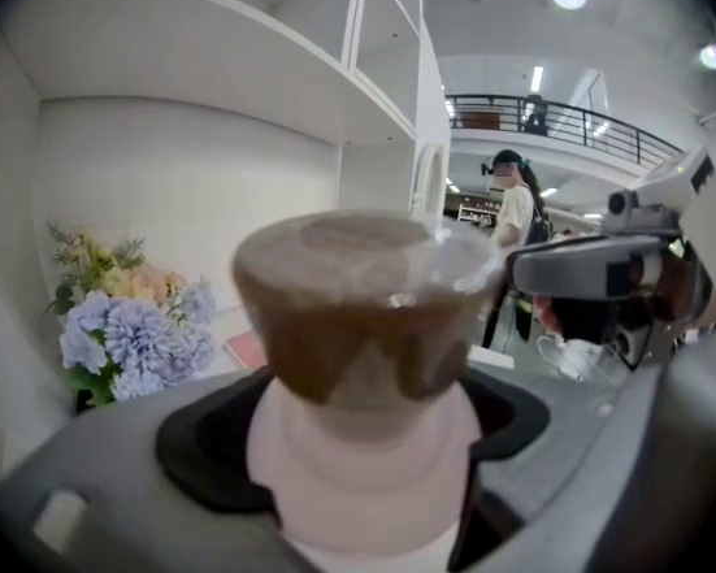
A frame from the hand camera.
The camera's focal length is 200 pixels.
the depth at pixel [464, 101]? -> Depth: 256.7 centimetres.
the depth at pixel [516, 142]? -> Depth: 246.1 centimetres.
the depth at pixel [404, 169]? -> Depth: 48.0 centimetres.
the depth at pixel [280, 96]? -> Depth: 23.6 centimetres.
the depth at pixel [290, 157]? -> Depth: 43.2 centimetres.
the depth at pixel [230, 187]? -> Depth: 33.9 centimetres.
